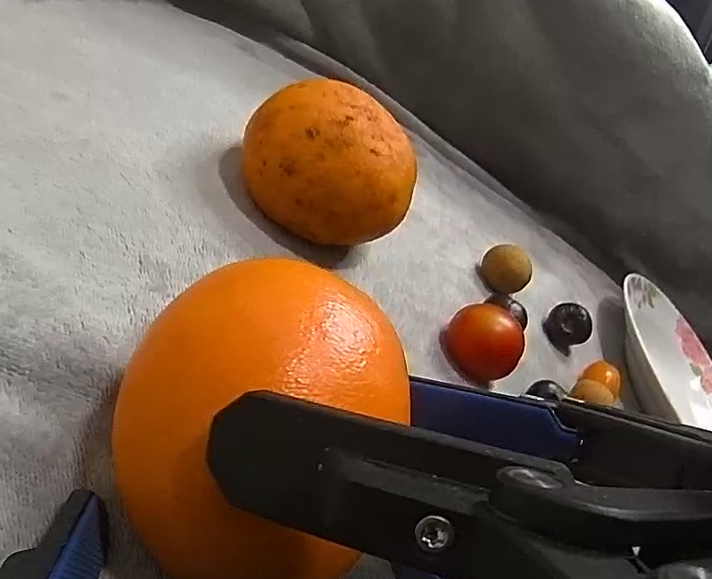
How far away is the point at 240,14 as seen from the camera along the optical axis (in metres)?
0.33

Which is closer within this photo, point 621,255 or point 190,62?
point 190,62

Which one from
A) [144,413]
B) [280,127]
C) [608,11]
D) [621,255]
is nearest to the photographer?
[144,413]

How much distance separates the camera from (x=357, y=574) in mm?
135

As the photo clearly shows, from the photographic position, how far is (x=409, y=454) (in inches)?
2.91

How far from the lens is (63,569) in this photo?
75 mm

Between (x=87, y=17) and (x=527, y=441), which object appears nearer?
(x=527, y=441)

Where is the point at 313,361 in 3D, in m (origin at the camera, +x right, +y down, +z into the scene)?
(-0.008, 0.013, 0.102)

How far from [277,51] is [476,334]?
23.7cm

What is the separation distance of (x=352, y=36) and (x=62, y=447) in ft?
1.05

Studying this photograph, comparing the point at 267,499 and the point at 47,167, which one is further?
the point at 47,167

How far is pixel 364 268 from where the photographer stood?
0.23m

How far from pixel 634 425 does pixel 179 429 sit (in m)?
0.11

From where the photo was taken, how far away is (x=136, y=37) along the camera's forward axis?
25.7 centimetres

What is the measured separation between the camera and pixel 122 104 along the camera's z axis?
0.21 metres

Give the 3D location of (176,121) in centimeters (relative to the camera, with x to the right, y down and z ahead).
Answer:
(-7.6, -7.5, 22.4)

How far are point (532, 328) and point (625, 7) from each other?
229 mm

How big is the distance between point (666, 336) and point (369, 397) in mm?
401

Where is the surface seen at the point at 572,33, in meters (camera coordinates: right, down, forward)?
(0.150, -0.171, 0.318)

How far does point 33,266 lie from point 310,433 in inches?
4.17

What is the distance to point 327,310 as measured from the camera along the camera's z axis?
0.11 m

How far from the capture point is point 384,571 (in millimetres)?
141

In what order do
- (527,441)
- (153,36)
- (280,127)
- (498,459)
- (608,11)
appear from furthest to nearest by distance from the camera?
(608,11) → (153,36) → (280,127) → (527,441) → (498,459)
